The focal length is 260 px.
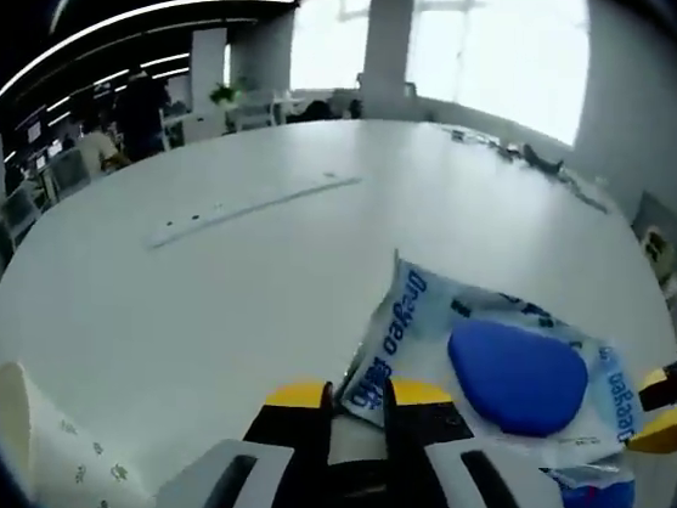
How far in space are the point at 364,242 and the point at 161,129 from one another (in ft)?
8.111

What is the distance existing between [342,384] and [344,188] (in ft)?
0.867

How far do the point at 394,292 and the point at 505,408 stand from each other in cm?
9.1

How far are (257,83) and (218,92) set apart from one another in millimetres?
2064

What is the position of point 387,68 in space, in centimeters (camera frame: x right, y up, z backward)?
(49.9, 204.5, -226.7)

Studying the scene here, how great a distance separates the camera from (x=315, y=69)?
306.2cm

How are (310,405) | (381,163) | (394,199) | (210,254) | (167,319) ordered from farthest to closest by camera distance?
(381,163) > (394,199) > (210,254) > (167,319) > (310,405)

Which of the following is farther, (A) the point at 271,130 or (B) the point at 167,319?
(A) the point at 271,130

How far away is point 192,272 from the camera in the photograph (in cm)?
19.0

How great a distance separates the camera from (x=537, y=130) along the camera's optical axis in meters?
1.463

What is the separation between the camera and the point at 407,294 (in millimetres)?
147

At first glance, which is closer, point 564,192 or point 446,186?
point 446,186

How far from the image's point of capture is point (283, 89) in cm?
372.7

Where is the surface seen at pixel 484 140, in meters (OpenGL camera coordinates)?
(0.647, 0.526, -0.952)

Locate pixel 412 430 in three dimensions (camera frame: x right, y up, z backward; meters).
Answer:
(0.023, -0.055, -0.064)

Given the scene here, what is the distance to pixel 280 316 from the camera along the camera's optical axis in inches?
6.28

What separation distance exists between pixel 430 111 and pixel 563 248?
244.1 centimetres

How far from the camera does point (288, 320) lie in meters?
0.158

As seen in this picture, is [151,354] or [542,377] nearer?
[542,377]

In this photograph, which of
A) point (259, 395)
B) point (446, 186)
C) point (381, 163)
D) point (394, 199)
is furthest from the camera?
point (381, 163)

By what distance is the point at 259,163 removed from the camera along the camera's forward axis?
1.396ft

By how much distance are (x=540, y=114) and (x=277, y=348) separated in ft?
7.863

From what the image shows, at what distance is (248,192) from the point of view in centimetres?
31.9
